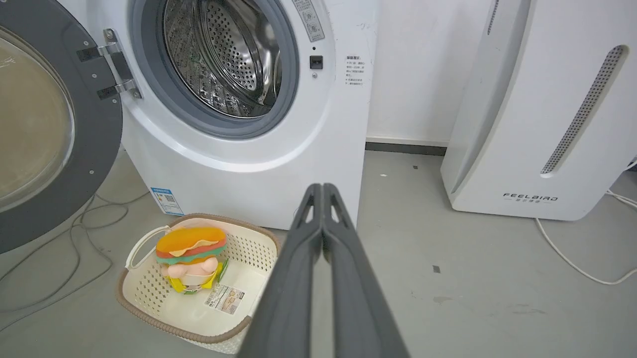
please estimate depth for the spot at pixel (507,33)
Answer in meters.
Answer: 0.495 m
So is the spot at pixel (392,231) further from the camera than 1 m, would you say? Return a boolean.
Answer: false
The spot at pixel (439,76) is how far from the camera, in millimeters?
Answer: 840 mm
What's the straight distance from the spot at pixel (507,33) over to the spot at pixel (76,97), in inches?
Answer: 33.9 in
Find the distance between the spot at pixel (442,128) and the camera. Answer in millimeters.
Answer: 951 mm
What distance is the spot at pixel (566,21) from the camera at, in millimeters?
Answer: 415 mm
